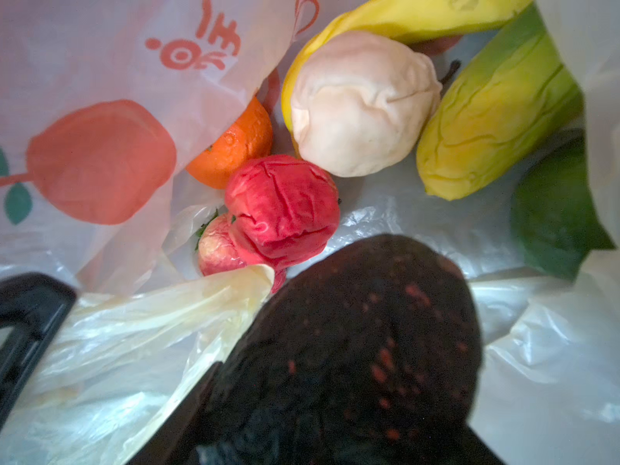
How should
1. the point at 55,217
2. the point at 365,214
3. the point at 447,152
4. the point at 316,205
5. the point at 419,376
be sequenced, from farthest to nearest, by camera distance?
the point at 365,214 → the point at 316,205 → the point at 447,152 → the point at 55,217 → the point at 419,376

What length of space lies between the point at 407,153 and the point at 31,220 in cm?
15.3

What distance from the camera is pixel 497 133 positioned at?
0.113 m

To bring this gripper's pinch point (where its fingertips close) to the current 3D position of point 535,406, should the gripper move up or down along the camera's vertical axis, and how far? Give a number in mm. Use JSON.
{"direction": "down", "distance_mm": 46}

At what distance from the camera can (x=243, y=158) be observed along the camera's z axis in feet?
0.568

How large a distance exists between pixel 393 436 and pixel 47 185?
0.370ft

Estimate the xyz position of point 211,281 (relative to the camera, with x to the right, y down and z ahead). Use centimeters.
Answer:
(-4.4, 2.0, 11.7)

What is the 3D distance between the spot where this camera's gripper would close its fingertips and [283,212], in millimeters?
74

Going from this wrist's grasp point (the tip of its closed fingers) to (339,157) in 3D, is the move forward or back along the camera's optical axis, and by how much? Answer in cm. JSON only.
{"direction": "forward", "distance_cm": 3.7}

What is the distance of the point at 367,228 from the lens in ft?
0.613

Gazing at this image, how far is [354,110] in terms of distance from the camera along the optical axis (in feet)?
0.392

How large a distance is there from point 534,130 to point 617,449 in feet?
0.539

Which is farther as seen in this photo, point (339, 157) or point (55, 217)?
point (339, 157)

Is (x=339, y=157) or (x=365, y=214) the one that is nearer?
(x=339, y=157)

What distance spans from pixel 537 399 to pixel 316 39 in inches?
9.25

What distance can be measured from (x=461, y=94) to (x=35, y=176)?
16.0 centimetres

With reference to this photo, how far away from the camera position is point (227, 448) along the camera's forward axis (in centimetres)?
6.0

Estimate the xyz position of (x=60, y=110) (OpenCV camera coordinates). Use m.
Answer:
(-0.070, -0.032, 0.072)

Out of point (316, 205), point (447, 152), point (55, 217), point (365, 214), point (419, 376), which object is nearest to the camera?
point (419, 376)

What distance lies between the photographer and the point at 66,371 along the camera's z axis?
0.099 meters

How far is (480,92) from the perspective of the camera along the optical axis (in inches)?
4.36

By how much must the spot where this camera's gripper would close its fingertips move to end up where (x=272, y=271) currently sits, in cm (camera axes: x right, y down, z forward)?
(-1.8, -2.9, 3.9)

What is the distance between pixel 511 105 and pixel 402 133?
4.3 cm

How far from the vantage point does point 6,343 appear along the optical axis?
80mm

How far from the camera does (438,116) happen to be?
126 mm

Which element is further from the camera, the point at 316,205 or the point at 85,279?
the point at 316,205

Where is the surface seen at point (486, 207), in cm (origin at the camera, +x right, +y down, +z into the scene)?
(10.4, -1.4, 15.4)
